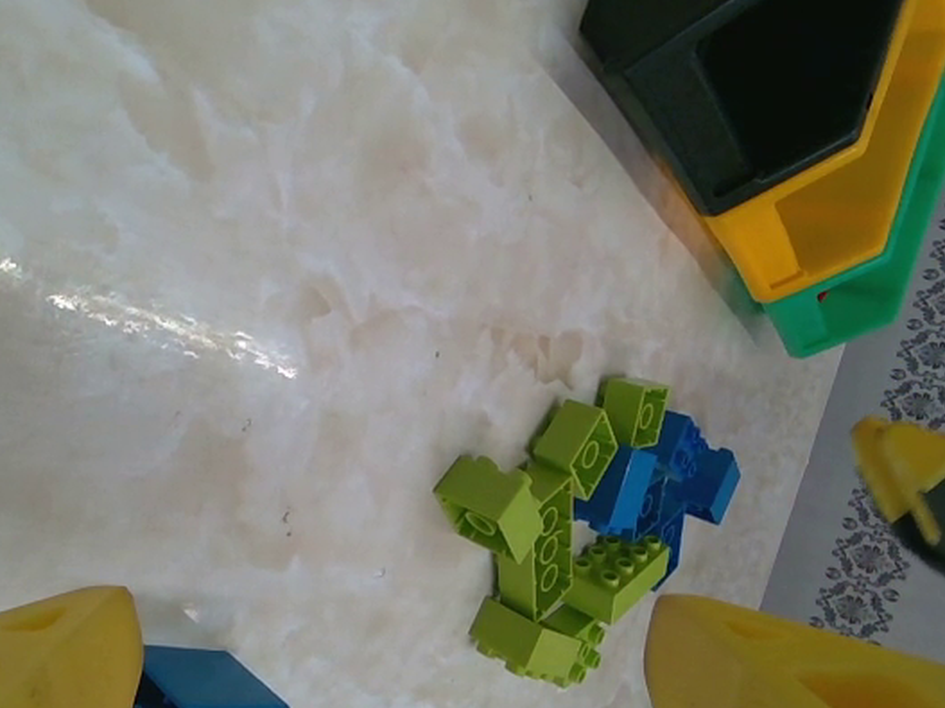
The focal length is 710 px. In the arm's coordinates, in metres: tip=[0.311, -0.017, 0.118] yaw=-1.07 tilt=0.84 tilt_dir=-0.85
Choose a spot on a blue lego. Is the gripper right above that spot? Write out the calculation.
Blue lego: pixel (612, 508)
Going straight down, the gripper lands at: (60, 426)
Error right in the image ≈ 0.227 m
Error up in the image ≈ -0.095 m
Image right, in the arm's axes = (cos(yaw), sin(yaw)) = (cos(-1.07), sin(-1.07)) = (0.480, -0.877)
Image up, in the arm's axes = (-sin(yaw), cos(yaw)) = (0.877, 0.480)
Move = error right × image right + error up × image up = 0.227 × (0.480, -0.877) + (-0.095) × (0.877, 0.480) = (0.026, -0.245) m
Target = tip + move = (0.311, -0.017) + (0.026, -0.245) = (0.337, -0.262) m
Distance to move = √(0.026² + (-0.245)²) = 0.246 m
Lined up (within 0.02 m)? 0.246 ≥ 0.02, so no
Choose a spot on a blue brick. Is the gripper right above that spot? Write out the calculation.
Blue brick: pixel (709, 493)
Going straight down, the gripper lands at: (60, 426)
Error right in the image ≈ 0.367 m
Error up in the image ≈ -0.138 m
Image right, in the arm's axes = (cos(yaw), sin(yaw)) = (cos(-1.07), sin(-1.07)) = (0.480, -0.877)
Image up, in the arm's axes = (-sin(yaw), cos(yaw)) = (0.877, 0.480)
Move = error right × image right + error up × image up = 0.367 × (0.480, -0.877) + (-0.138) × (0.877, 0.480) = (0.055, -0.388) m
Target = tip + move = (0.311, -0.017) + (0.055, -0.388) = (0.366, -0.405) m
Distance to move = √(0.055² + (-0.388)²) = 0.392 m
Lined up (within 0.02 m)? 0.392 ≥ 0.02, so no
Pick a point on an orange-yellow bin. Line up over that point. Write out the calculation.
Orange-yellow bin: pixel (823, 221)
Going straight down, the gripper lands at: (60, 426)
Error right in the image ≈ 0.413 m
Error up in the image ≈ 0.028 m
Image right, in the arm's axes = (cos(yaw), sin(yaw)) = (cos(-1.07), sin(-1.07)) = (0.480, -0.877)
Image up, in the arm's axes = (-sin(yaw), cos(yaw)) = (0.877, 0.480)
Move = error right × image right + error up × image up = 0.413 × (0.480, -0.877) + 0.028 × (0.877, 0.480) = (0.223, -0.349) m
Target = tip + move = (0.311, -0.017) + (0.223, -0.349) = (0.534, -0.366) m
Distance to move = √(0.223² + (-0.349)²) = 0.414 m
Already lined up (within 0.02 m)? 0.414 ≥ 0.02, so no
